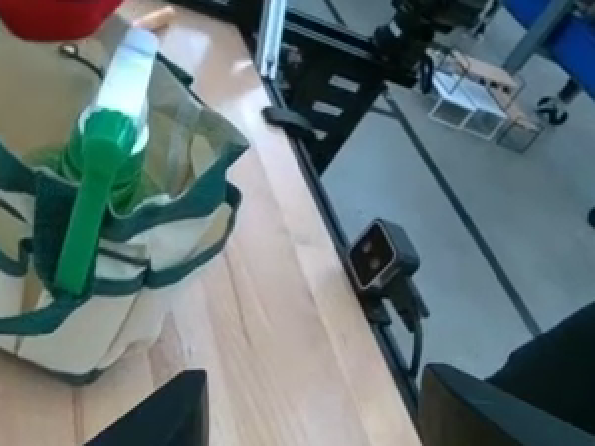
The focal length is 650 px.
The z-distance from the camera to the green spray bottle at column 92, row 182 is 0.206 meters.
From where the picture was taken, the point at column 6, row 122 is about 0.353 meters away.
The point at column 470, row 158 has a depth from the camera of 3.585 meters.
Seen from the camera, the point at column 88, row 381 lies at a depth of 0.328 meters.
Of the point at column 68, row 445 and the point at column 484, row 72, the one farther from the camera is the point at column 484, row 72.
Going straight from the point at column 221, row 225 to the green spray bottle at column 92, row 182 covers 0.094 meters.
From the camera's viewpoint, the farther of the point at column 221, row 225 and the point at column 494, row 88 is the point at column 494, row 88.
